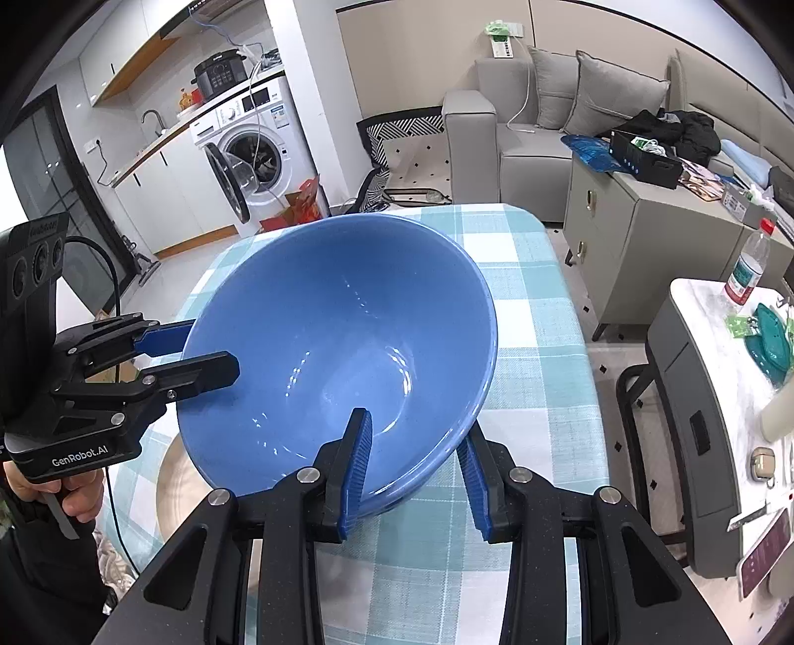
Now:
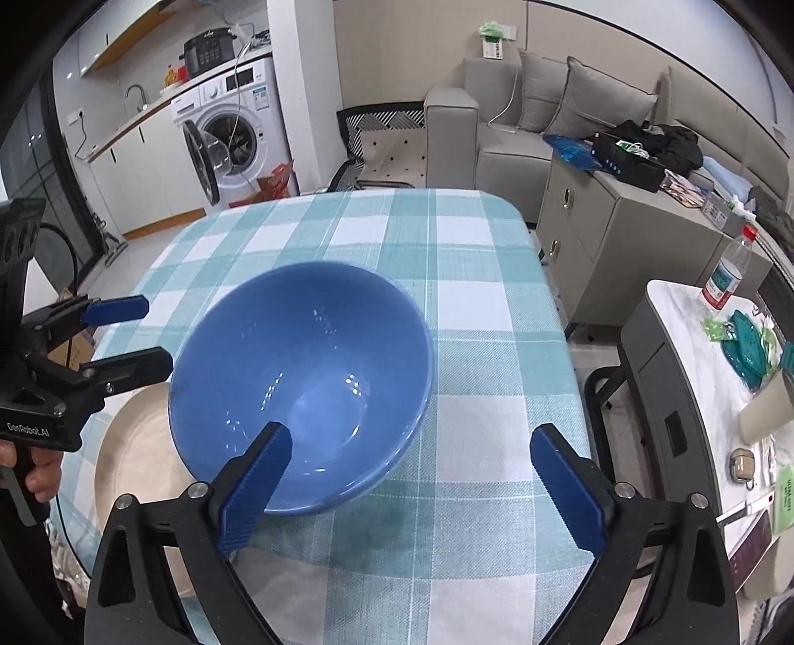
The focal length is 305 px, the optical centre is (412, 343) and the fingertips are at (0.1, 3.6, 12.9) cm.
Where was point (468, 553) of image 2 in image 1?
[495, 548]
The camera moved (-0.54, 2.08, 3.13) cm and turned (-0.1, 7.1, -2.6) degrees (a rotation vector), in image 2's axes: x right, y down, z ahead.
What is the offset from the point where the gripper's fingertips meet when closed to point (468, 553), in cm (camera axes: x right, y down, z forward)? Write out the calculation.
Match in image 1: (495, 548)
Lens distortion: too large to triangulate
Depth ≈ 17.5 cm
Right of the camera ≈ 4.0 cm
Down from the camera ≈ 14.8 cm
Offset = (right, down, depth) − fingertips = (4.0, 14.8, 17.5) − (0.1, 3.6, 12.9) = (3.9, 11.2, 4.6) cm
If I closed now, would that point be between the fingertips? no
